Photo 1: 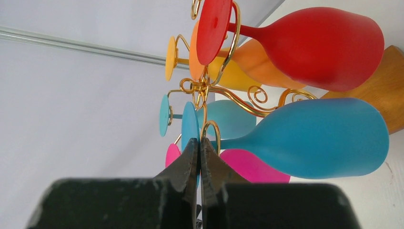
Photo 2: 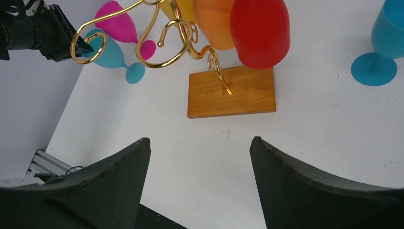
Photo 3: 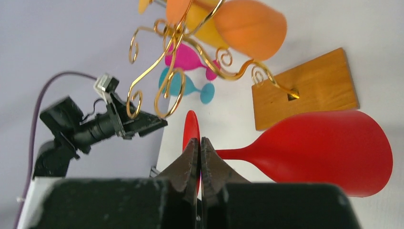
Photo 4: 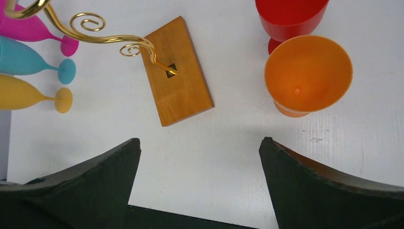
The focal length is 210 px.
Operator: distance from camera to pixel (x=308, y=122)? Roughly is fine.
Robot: The camera is 36cm from pixel (x=308, y=122).
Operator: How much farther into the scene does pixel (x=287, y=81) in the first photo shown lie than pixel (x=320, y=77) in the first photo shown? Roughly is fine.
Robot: The gap is 9cm.
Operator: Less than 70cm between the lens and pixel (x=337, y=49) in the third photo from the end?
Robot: yep
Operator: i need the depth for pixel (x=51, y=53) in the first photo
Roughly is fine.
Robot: 78cm or so.
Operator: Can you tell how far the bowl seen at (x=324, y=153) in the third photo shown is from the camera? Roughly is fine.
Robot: Its depth is about 16cm.
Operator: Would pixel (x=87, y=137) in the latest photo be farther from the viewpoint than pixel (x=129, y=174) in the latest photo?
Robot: yep
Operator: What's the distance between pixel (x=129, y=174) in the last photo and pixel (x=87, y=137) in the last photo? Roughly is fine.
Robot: My estimate is 50cm.
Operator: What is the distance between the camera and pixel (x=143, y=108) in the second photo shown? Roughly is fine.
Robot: Roughly 60cm.
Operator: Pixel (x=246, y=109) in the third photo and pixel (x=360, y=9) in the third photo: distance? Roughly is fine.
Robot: About 31cm apart.
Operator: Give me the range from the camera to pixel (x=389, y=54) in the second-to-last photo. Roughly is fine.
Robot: About 34cm.
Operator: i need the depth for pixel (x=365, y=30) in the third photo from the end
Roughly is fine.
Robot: 44cm from the camera.
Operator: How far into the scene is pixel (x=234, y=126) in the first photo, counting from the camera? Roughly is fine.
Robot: Around 37cm.
